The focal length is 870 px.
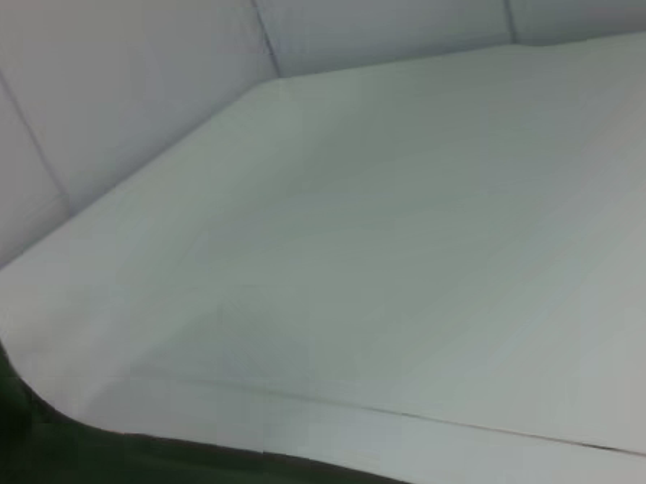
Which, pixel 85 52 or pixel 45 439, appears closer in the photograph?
pixel 45 439

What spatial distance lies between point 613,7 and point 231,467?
2.127 ft

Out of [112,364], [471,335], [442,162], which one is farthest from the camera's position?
[442,162]

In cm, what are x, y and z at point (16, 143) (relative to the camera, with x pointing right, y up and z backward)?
(-34.4, 11.0, -99.1)

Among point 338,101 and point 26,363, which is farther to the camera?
point 338,101

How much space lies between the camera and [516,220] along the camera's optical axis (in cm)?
64.7

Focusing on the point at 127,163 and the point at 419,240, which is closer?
the point at 419,240

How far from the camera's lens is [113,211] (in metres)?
0.998

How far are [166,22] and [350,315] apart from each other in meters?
0.646

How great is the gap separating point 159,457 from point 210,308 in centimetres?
17.8

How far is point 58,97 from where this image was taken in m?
1.022

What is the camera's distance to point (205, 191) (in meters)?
0.944

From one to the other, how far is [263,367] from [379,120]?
0.430 meters

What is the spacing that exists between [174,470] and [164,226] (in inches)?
16.35

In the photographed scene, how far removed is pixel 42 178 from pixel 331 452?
2.161ft

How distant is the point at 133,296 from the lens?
77.0 centimetres

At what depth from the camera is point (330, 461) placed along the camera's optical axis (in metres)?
0.475

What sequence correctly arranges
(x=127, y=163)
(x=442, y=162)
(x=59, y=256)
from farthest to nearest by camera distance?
1. (x=127, y=163)
2. (x=59, y=256)
3. (x=442, y=162)

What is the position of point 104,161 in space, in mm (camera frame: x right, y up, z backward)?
(-268, 99, -1079)

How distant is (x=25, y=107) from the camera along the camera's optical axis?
99.2cm

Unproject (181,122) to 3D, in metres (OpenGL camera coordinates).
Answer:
(-0.186, 0.158, -1.157)

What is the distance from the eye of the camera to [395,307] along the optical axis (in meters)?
0.598

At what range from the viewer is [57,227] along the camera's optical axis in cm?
104.1
